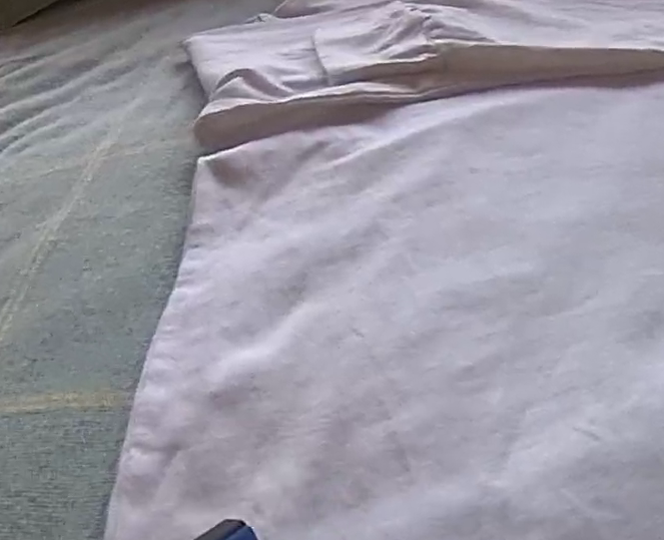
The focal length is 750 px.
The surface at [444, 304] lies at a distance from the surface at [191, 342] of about 3 inches.
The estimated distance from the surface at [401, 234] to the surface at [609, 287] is 3 inches.
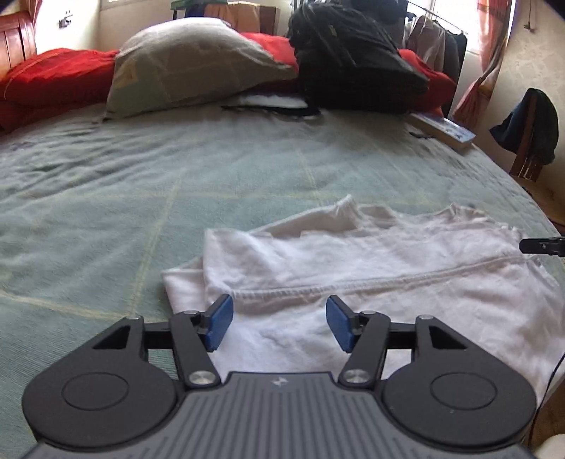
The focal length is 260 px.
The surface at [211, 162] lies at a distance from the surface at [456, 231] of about 13 inches.
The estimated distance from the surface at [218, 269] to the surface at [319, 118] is 18 inches.
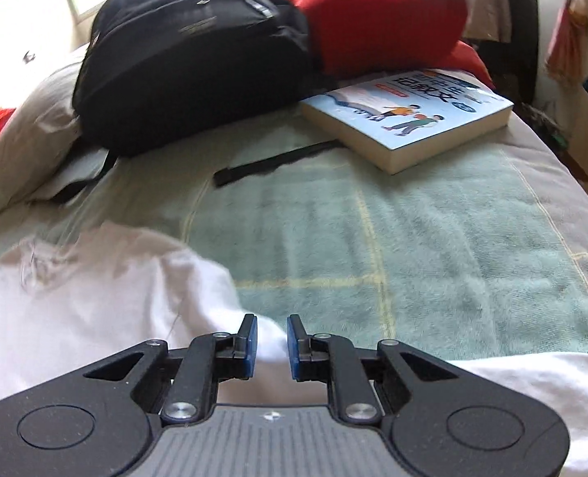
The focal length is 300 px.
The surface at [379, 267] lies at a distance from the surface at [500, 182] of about 7 inches.
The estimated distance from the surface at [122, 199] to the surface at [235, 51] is 9 inches.
